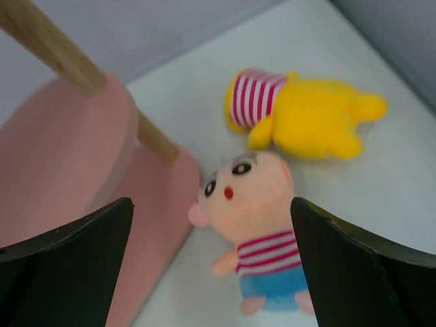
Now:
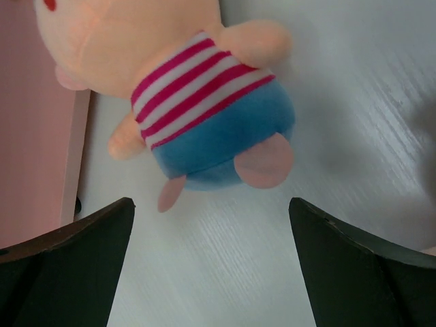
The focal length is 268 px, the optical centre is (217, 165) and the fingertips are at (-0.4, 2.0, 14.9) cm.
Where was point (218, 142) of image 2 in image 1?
[288, 283]
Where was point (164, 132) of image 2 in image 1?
[257, 269]
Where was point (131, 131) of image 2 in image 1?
[232, 262]
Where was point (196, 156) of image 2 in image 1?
[273, 287]
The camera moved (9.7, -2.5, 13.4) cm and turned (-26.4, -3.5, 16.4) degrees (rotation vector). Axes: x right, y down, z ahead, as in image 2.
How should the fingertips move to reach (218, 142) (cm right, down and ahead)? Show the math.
Same point in image 1: (288, 283)
Lens distortion: small
With the camera's turn undone = (288, 283) rotated by (26.4, 3.5, -16.4) degrees = (312, 130)
Parallax in x = 312 - 218 = 94 px
Pixels from centre = 312 - 217 = 95 px
Depth = (focal length × move right - pixels from centre × move ahead) / parallax = (268 × 9.7 - 95 × 13.4) / 94 = (2599.6 - 1273) / 94 = 1326.6 / 94 = 14.1 cm
Right of the camera = (x - centre x) × depth / focal length = (218 - 217) × 14.1 / 268 = 0.1 cm
Down from the camera = (y - centre y) × depth / focal length = (142 - 165) × 14.1 / 268 = -1.2 cm
From the fingertips = (right, down, depth) - fingertips = (0.1, -1.2, 14.1) - (-0.4, 2.0, 14.9) = (0.5, -3.2, -0.8) cm
If I closed now, would that point be between the fingertips? no
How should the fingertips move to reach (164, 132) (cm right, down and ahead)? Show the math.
Same point in image 1: (257, 269)
Lens distortion: small
With the camera's turn undone = (257, 269) rotated by (26.4, 3.5, -16.4) degrees = (281, 126)
Parallax in x = 281 - 164 = 117 px
Pixels from centre = 281 - 217 = 64 px
Depth = (focal length × move right - pixels from centre × move ahead) / parallax = (268 × 9.7 - 64 × 13.4) / 117 = (2599.6 - 857.6) / 117 = 1742 / 117 = 14.9 cm
Right of the camera = (x - centre x) × depth / focal length = (164 - 217) × 14.9 / 268 = -2.9 cm
Down from the camera = (y - centre y) × depth / focal length = (132 - 165) × 14.9 / 268 = -1.8 cm
From the fingertips = (right, down, depth) - fingertips = (-2.9, -1.8, 14.9) - (-0.4, 2.0, 14.9) = (-2.5, -3.8, 0.0) cm
If I closed now, would that point be between the fingertips? no
